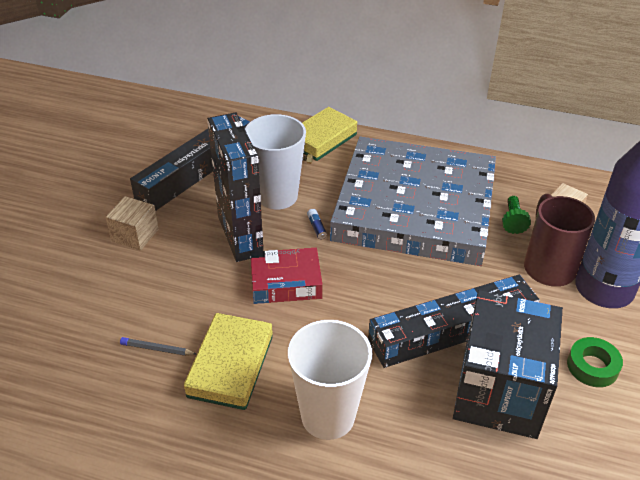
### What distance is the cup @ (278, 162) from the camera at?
1033 mm

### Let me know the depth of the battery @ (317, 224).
1061 mm

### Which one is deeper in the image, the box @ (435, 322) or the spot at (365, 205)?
The spot at (365, 205)

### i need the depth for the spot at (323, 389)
749 mm

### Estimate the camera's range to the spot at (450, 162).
1127 mm

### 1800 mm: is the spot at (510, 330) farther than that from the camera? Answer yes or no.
No

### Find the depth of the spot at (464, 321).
902 mm

